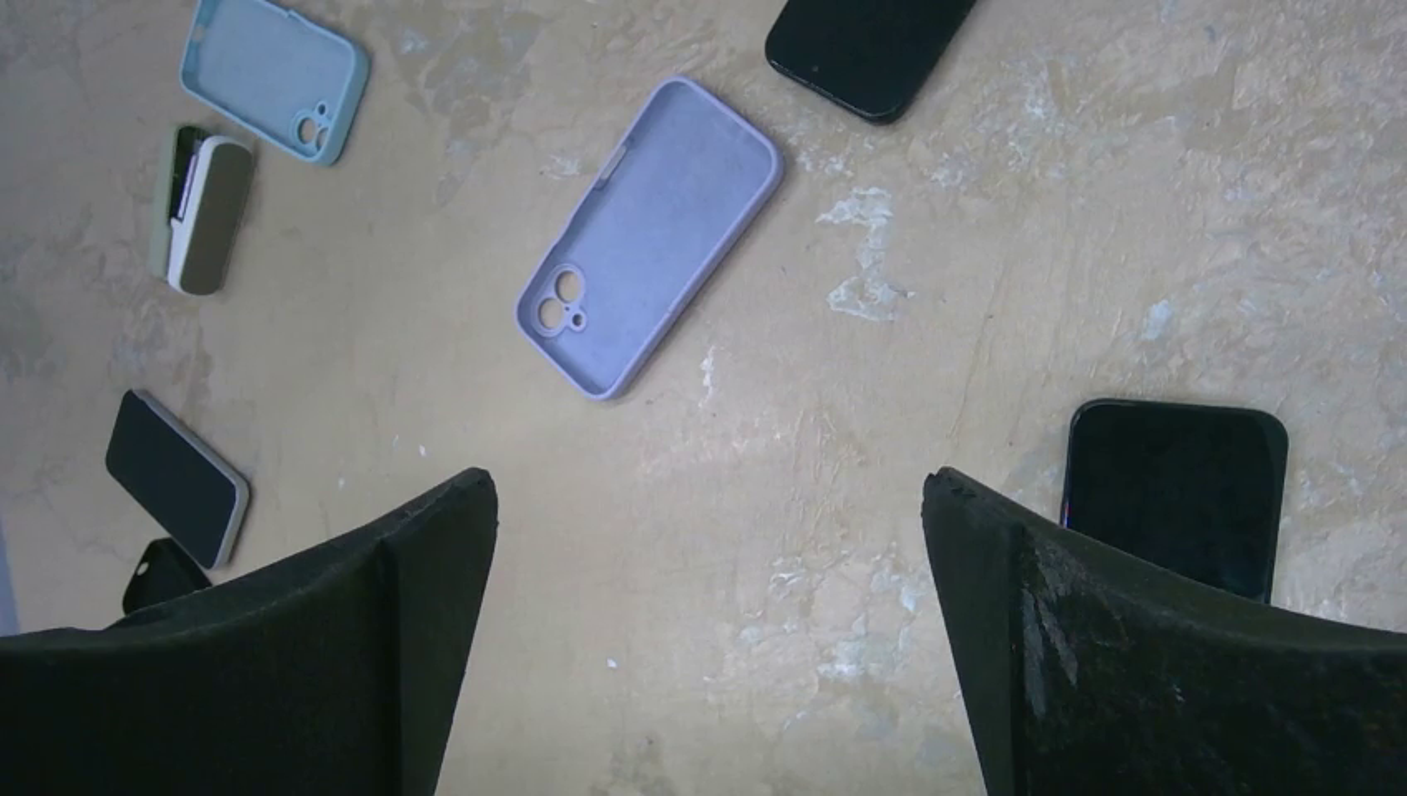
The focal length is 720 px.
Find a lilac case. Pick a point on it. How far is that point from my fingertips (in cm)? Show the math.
Where the fingertips would meet: at (709, 483), depth ≈ 15.0 cm
Lilac case: at (691, 173), depth ≈ 34.3 cm
Forward = object depth - fingertip depth = 34.3 - 15.0 = 19.3 cm
Right of the fingertips ≈ -1.1 cm
Down from the fingertips ≈ -12.8 cm
Distance = √(forward² + right² + down²) = √(19.3² + (-1.1)² + (-12.8)²) = 23.2 cm
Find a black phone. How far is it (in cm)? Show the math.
Pixel: (851, 48)
Edge pixels: (770, 62), (936, 62)
Size in pixels = 936 - 770 = 166 px
Physical size ≈ 7.1 cm
Distance = focal length × physical size / size in pixels = 720 × 7.1 / 166 = 30.8 cm
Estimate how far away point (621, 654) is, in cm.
37.4
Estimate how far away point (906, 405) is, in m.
0.31
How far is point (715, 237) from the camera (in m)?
0.34
